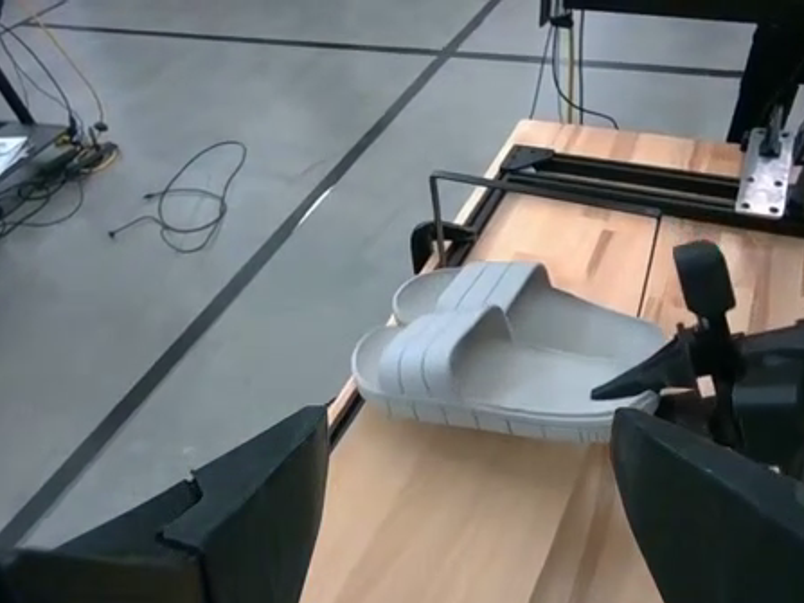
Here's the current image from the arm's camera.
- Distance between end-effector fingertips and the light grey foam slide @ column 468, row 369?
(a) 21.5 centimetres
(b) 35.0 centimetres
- (b)
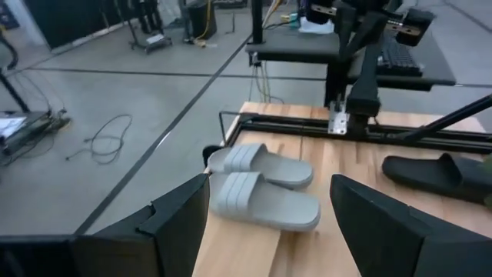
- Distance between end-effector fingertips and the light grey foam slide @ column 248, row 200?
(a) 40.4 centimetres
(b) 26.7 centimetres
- (a)
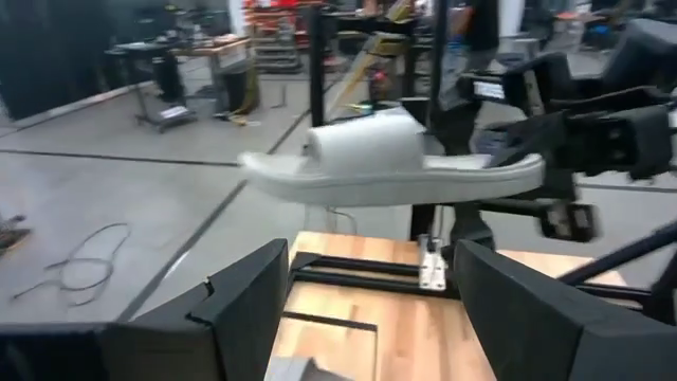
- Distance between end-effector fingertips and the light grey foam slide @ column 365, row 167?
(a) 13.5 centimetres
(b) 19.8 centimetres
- (a)
